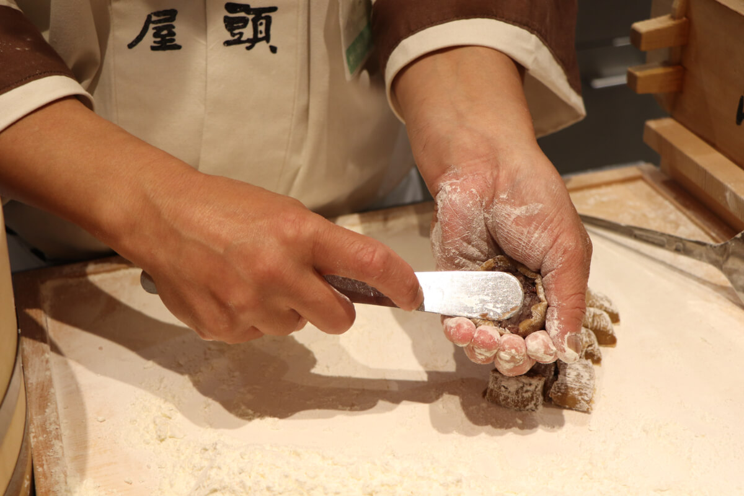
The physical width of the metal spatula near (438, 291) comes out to twenty millimetres.
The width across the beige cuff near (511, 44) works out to one hundred fourteen millimetres.
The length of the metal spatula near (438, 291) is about one hundred ninety-four millimetres.
